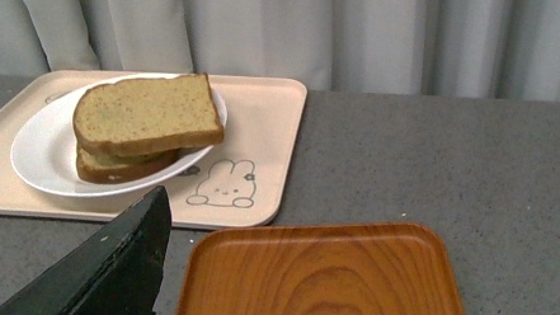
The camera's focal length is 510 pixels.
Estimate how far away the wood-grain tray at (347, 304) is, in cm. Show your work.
True size ≈ 22.0 cm
Edge pixels: (179, 303), (460, 303)
Size in pixels = 460 − 179 = 281 px
Distance from the camera = focal length × true size / size in pixels = 510 × 22.0 / 281 = 39.9 cm
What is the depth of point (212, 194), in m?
0.506
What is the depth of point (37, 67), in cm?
70.1
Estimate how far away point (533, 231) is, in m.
0.467
